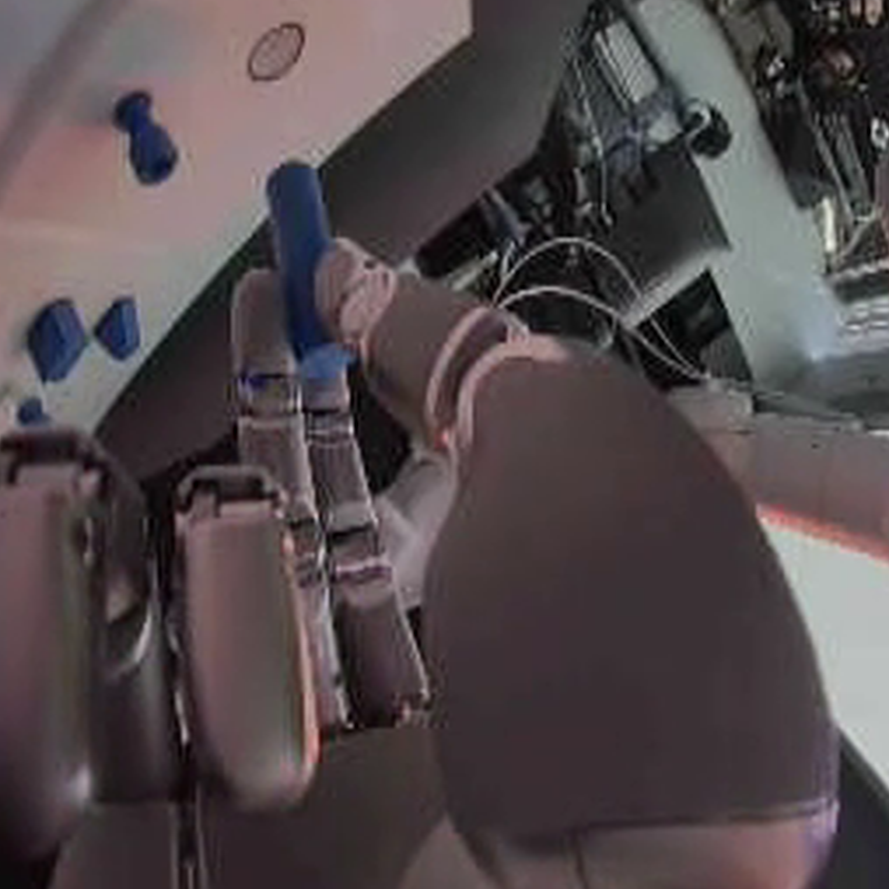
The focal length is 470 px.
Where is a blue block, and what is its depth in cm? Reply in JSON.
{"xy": [54, 341], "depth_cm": 14.0}
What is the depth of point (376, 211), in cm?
37.2
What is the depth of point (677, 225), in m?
1.371
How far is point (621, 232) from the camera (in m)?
1.421
